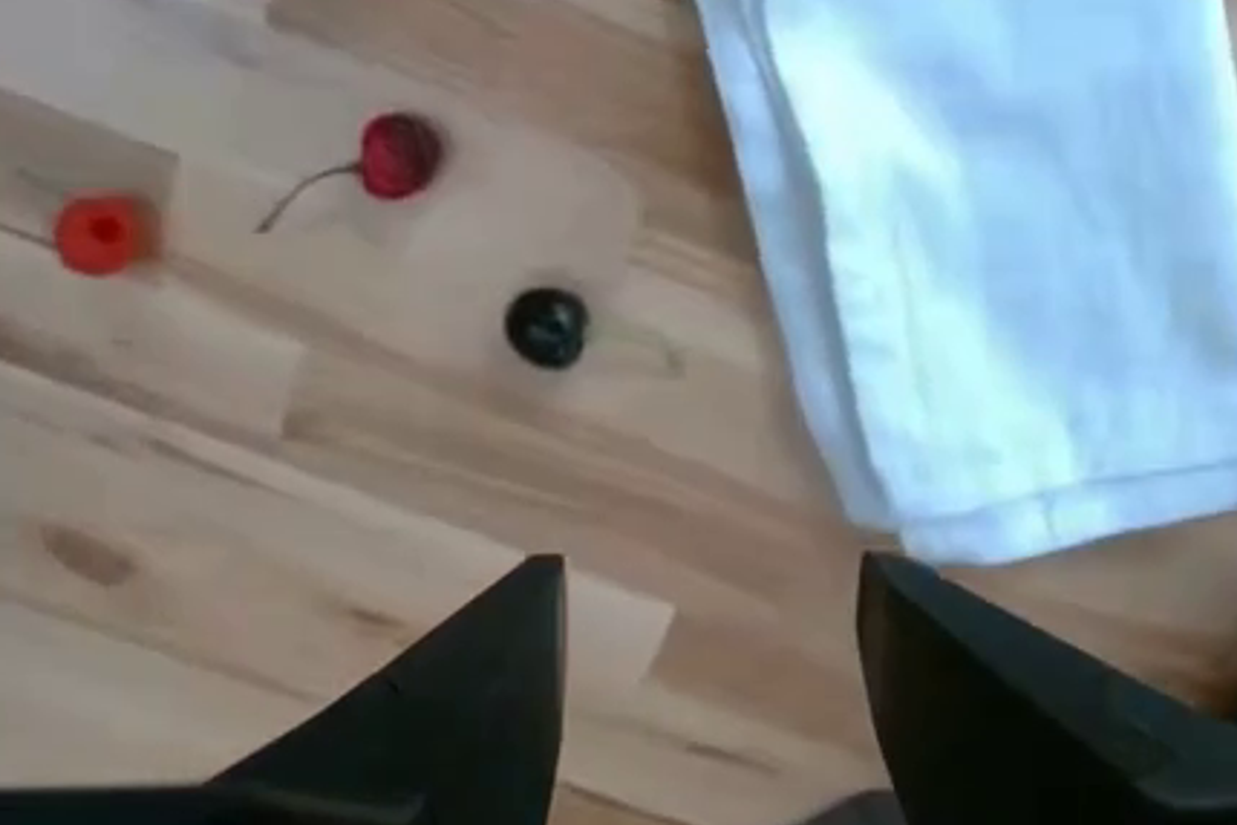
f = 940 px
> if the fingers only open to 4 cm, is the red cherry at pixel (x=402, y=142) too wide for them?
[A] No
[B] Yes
A
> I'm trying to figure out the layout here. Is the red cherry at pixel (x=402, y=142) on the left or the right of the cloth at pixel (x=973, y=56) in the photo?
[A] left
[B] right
A
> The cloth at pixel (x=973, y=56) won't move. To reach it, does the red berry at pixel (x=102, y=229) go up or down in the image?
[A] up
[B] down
A
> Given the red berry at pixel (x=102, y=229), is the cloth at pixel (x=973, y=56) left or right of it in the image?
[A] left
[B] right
B
